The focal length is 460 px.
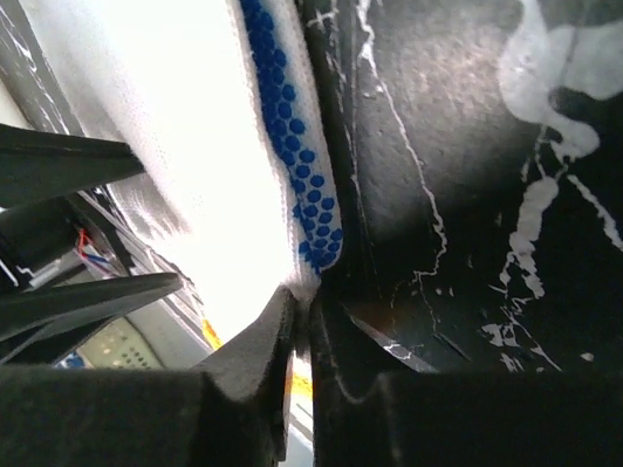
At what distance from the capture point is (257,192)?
118 mm

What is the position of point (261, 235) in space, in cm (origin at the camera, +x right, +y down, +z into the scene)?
(-1.4, 0.1, 13.0)

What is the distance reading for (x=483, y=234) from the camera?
8.5 cm

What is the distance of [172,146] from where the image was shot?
0.469 feet

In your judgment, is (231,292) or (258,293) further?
(231,292)

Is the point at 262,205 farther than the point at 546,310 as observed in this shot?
Yes

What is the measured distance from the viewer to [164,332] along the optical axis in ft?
1.798

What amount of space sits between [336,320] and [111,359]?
0.718 meters

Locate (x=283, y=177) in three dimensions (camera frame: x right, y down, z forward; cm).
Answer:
(-0.6, -1.3, 10.6)

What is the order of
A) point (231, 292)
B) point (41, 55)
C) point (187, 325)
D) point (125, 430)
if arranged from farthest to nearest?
point (187, 325)
point (41, 55)
point (231, 292)
point (125, 430)

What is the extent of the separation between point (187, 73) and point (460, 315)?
87 millimetres

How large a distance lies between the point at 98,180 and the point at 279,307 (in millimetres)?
99

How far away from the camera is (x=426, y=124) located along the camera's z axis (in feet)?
0.260

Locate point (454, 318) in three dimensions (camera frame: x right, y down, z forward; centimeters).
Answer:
(3.3, 2.0, 10.7)

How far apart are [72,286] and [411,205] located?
10.7 cm

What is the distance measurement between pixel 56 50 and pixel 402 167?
160 millimetres

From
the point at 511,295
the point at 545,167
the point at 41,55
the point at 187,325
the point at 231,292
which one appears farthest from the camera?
the point at 187,325

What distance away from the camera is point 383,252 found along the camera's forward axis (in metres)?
0.112

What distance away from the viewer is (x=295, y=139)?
10.1 centimetres

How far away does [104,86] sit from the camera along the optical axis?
6.32 inches

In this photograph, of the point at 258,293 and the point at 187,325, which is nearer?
the point at 258,293

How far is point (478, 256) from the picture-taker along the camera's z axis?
0.292 ft

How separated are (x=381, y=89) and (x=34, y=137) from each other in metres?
0.117
